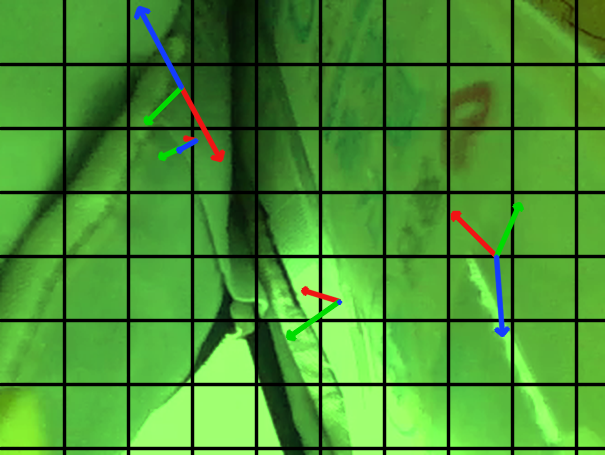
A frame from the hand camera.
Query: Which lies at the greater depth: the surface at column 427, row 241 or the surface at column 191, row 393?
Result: surface at column 191, row 393
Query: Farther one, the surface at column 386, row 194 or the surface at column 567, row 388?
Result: surface at column 386, row 194
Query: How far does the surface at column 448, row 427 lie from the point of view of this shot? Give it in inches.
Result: 4.0
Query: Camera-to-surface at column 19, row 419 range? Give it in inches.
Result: 3.4
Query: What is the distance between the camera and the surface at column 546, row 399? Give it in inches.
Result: 3.2
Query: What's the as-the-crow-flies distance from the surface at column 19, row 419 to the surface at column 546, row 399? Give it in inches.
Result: 2.4
